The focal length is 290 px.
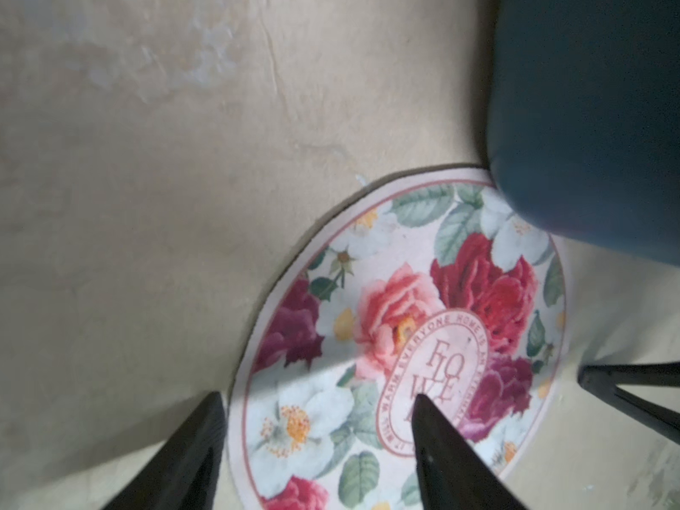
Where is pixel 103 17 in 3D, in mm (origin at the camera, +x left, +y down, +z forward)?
(51, -48, 58)

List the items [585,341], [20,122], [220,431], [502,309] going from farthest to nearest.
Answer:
[585,341]
[502,309]
[220,431]
[20,122]

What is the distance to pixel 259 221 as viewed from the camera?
0.08 m

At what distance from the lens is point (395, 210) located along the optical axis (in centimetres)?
9.6

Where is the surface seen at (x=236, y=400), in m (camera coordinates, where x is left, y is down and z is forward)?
(0.033, 0.043, 0.091)

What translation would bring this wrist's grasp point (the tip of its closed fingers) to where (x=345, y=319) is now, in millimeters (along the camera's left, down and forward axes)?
(-5, -28, 3)

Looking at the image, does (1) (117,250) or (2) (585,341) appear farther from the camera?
(2) (585,341)

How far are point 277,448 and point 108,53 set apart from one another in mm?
116

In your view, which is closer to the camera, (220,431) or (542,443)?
(220,431)

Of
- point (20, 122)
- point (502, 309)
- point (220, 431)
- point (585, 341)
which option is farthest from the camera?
point (585, 341)

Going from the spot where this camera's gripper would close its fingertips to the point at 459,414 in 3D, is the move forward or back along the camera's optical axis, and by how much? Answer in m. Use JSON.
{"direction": "forward", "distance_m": 0.038}

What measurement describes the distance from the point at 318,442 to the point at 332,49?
122mm

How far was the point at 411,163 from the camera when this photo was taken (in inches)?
3.71

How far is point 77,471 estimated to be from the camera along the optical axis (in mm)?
78

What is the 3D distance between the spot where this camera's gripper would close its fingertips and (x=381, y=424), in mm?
33

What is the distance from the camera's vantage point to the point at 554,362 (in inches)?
6.05

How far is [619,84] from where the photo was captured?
2.44 inches

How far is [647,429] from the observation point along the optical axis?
224mm

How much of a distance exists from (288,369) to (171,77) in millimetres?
84

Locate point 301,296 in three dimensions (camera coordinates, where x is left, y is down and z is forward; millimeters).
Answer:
(13, 12, 91)

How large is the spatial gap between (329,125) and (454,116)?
4.4cm

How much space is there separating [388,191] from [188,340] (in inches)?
2.91

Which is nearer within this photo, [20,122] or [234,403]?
[20,122]

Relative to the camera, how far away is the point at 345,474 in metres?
0.12

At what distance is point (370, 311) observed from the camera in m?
0.10

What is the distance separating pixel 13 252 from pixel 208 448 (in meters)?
0.06

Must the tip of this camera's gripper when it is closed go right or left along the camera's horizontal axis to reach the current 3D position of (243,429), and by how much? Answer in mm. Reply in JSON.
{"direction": "left", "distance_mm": 29}
